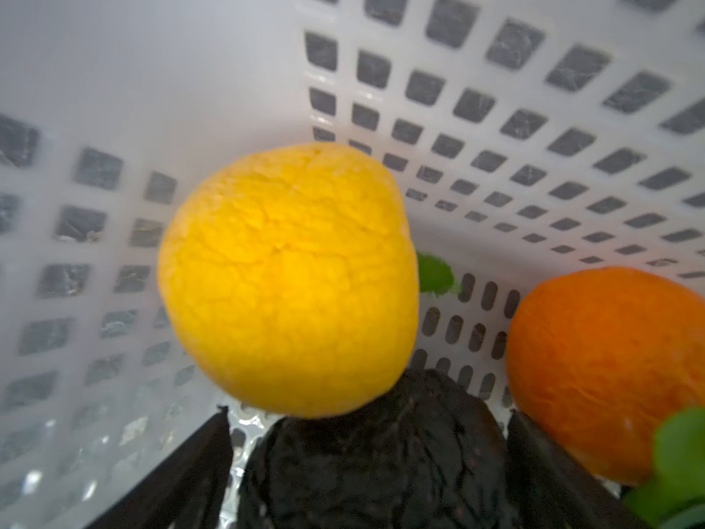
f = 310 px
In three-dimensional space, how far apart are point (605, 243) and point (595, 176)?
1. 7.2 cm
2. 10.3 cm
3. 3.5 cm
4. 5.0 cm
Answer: 3. 3.5 cm
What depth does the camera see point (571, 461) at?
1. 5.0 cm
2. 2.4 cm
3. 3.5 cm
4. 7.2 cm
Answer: 4. 7.2 cm
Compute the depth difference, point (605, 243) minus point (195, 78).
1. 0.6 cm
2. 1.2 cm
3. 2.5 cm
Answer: 3. 2.5 cm
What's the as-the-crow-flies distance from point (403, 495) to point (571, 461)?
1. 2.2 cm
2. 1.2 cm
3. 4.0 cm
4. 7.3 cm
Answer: 3. 4.0 cm
